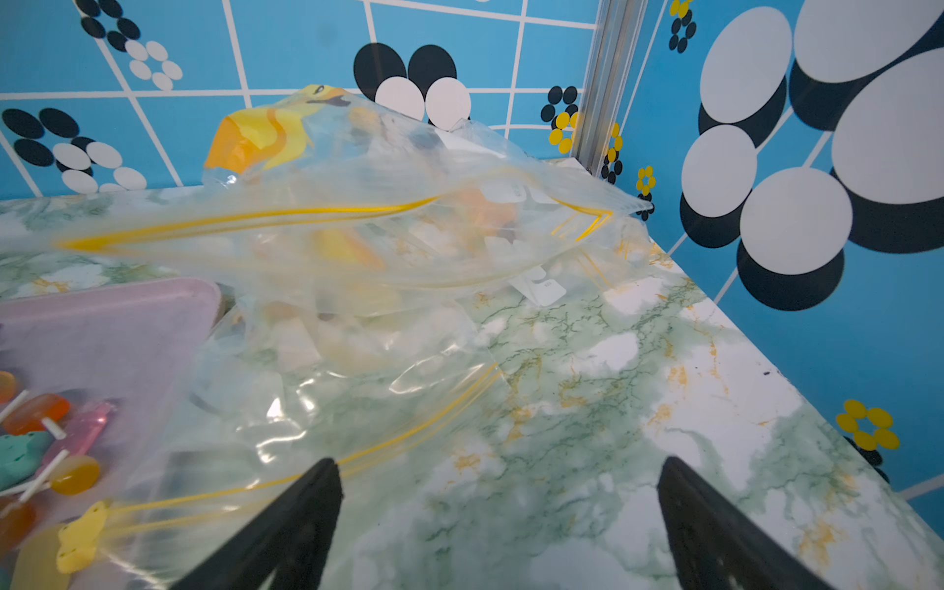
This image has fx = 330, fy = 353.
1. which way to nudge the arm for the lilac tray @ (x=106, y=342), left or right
left
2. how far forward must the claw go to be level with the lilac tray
approx. 10.3 centimeters
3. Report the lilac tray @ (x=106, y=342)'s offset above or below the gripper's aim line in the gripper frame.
down 3.0 centimeters
